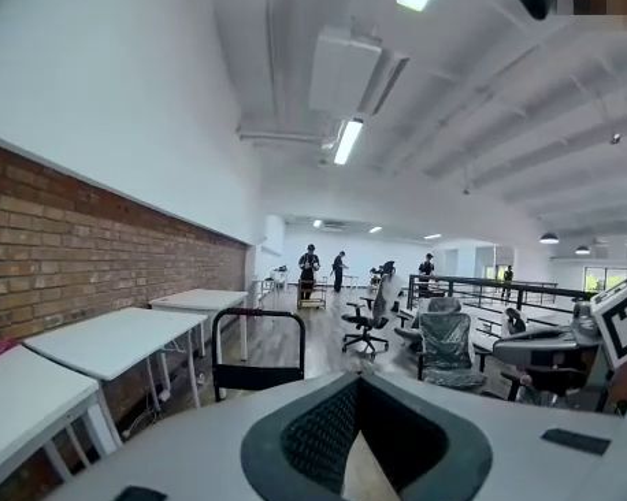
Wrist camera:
### Distance of the spot at pixel (367, 195) from camera < 3 m?
no

### Distance of the spot at pixel (482, 226) from camera < 10 m?
yes

### Distance of the spot at pixel (349, 345) from camera < 5 m?
yes

### Distance of the spot at pixel (322, 310) from camera < 8 m?
yes

### Distance of the spot at pixel (189, 274) from camera < 1 m?
no

### Distance of the spot at pixel (245, 233) from camera < 6 m?
yes

### I'd like the distance from the camera to the spot at pixel (253, 203). No need to be exact. Answer in a sentence.
The range from the camera to the spot at pixel (253, 203) is 4.0 m.

### Estimate the true distance between the spot at pixel (189, 274) and the spot at pixel (253, 203). No need to be exact. Answer in a sentence.
The spot at pixel (189, 274) and the spot at pixel (253, 203) are 2.2 m apart.

